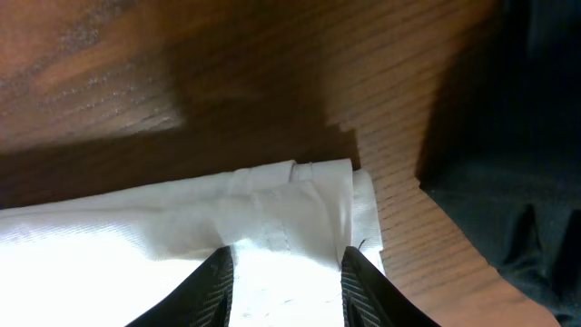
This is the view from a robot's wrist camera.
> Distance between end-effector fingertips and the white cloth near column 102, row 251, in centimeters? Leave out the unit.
6.6
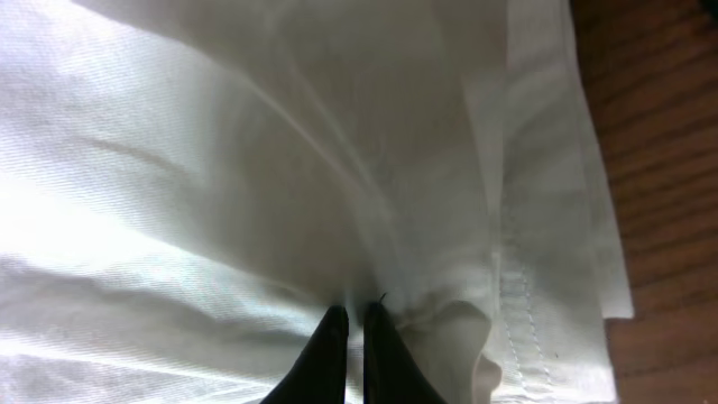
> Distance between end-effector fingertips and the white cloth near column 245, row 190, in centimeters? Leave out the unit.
4.6
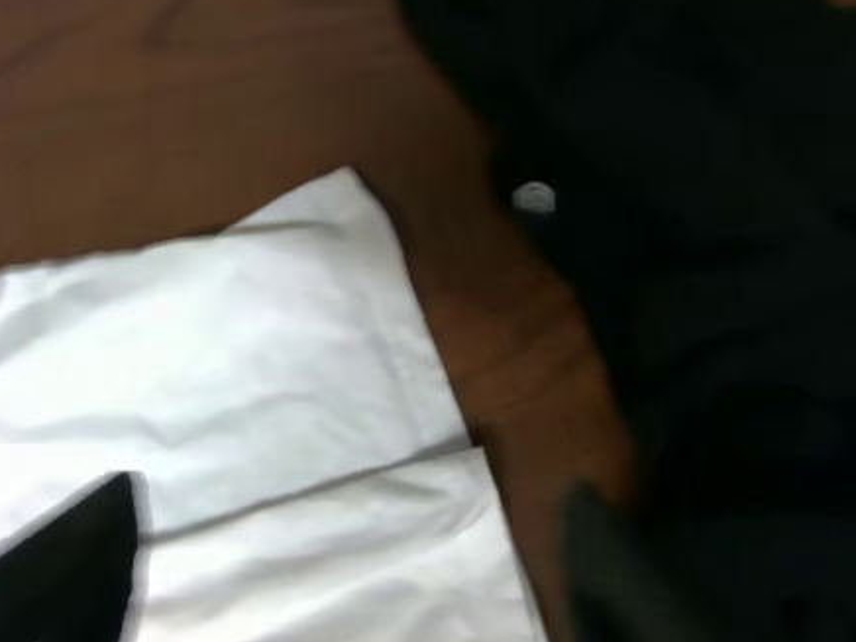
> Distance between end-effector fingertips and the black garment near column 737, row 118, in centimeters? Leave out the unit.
24.6
